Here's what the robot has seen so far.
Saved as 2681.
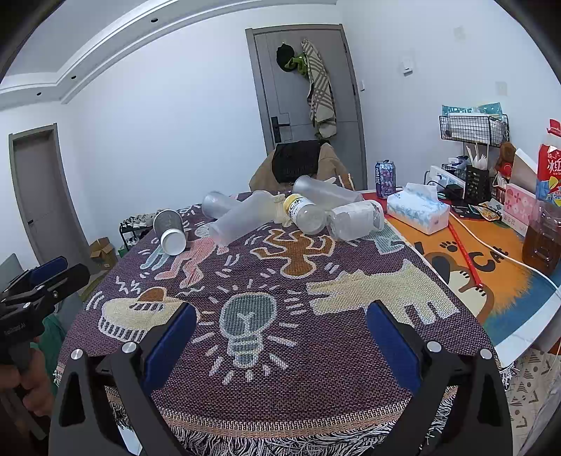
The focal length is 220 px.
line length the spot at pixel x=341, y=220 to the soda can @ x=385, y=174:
12 inches.
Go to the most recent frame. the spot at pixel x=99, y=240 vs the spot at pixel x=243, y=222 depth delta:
65 inches.
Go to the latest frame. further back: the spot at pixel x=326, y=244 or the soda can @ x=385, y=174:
The soda can @ x=385, y=174.
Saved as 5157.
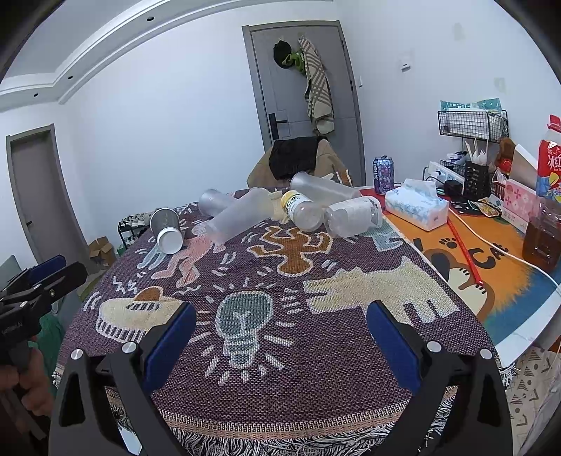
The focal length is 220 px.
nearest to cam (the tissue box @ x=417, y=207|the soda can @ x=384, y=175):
The tissue box.
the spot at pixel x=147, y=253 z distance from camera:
19 inches.
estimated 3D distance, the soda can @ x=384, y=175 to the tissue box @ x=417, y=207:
8 inches.
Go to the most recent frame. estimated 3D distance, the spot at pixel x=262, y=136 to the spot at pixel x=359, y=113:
36 inches.
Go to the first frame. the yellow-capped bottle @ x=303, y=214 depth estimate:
17 inches.
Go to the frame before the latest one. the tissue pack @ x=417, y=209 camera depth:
15 inches.
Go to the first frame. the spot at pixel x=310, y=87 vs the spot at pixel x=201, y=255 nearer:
The spot at pixel x=201, y=255.
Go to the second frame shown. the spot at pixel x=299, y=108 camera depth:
63 inches.
